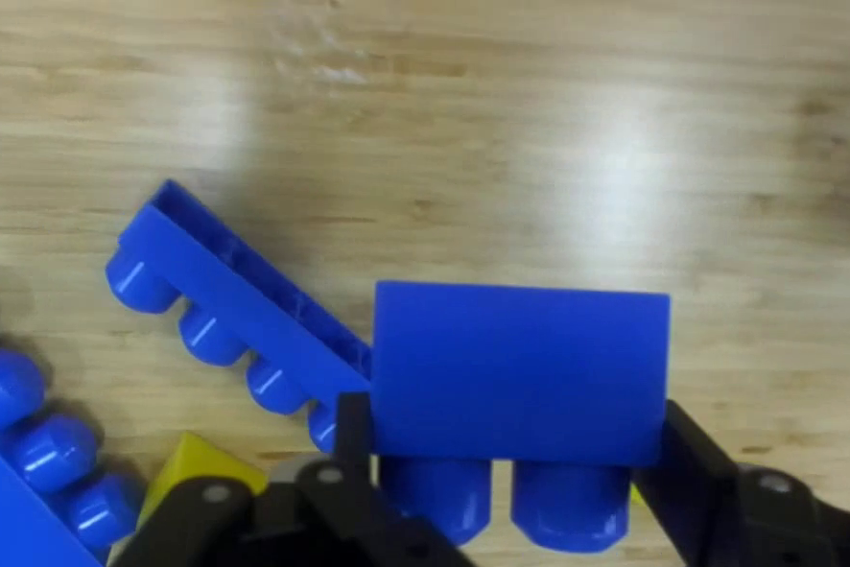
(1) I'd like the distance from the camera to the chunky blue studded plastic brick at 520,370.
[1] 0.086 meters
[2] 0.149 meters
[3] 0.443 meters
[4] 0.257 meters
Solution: [2]
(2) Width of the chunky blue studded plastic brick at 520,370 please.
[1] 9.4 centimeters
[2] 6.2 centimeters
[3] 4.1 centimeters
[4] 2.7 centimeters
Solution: [2]
